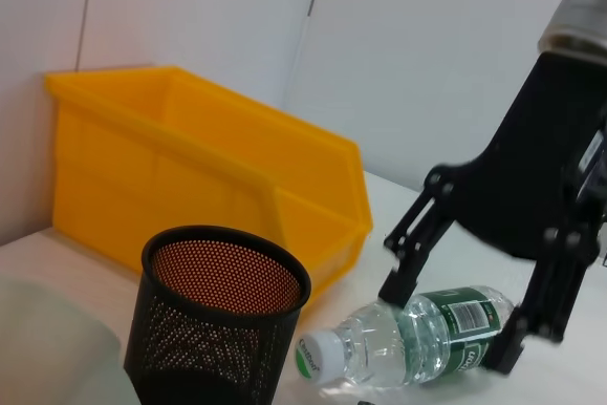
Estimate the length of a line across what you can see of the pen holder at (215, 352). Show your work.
Physical size: about 7.6 cm
Edges: (128, 343), (282, 368)
Size in pixels = sqrt((282 - 128)^2 + (368 - 343)^2) = 156 px
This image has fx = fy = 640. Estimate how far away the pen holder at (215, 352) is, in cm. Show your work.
Distance = focal length * physical size / size in pixels = 640 * 7.6 / 156 = 31.2 cm
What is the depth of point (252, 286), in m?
0.351
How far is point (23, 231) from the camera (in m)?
0.480
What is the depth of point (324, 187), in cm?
51.4
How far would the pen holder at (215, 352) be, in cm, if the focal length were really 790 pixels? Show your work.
Distance = focal length * physical size / size in pixels = 790 * 7.6 / 156 = 38.5 cm
